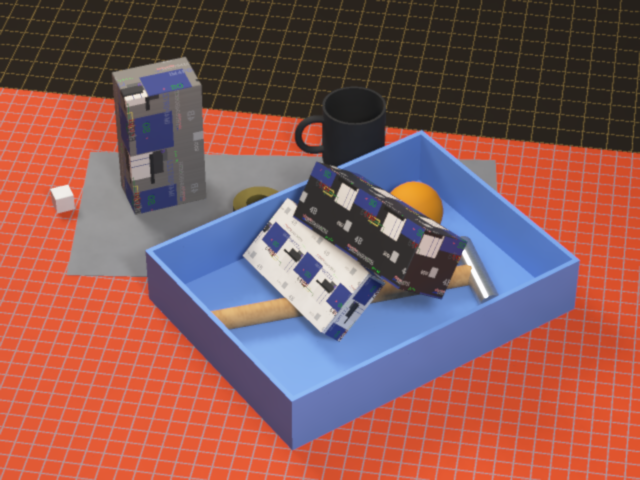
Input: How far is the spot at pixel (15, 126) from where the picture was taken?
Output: Depth: 8.6 feet.
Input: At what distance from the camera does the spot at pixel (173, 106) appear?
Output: 7.9 feet, roughly.
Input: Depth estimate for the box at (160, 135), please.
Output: Roughly 7.9 feet.
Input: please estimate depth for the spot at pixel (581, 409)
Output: It's about 7.3 feet away.
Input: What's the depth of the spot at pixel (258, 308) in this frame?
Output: Looks like 7.6 feet.
